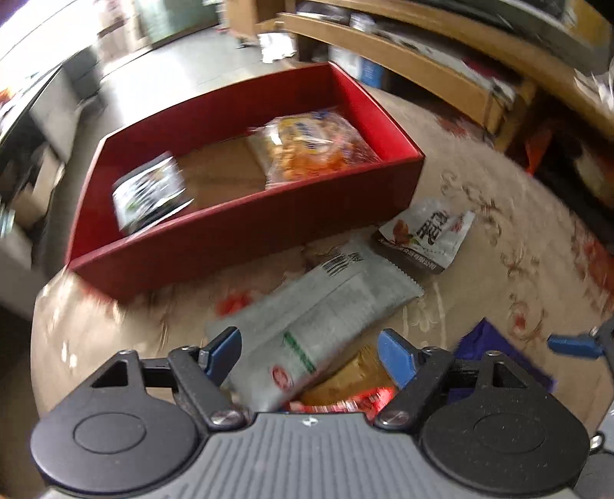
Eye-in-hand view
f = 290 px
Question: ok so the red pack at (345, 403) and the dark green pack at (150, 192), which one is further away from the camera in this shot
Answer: The dark green pack

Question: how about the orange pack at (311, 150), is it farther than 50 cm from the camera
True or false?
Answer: False

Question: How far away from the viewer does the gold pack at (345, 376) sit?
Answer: 16.9 cm

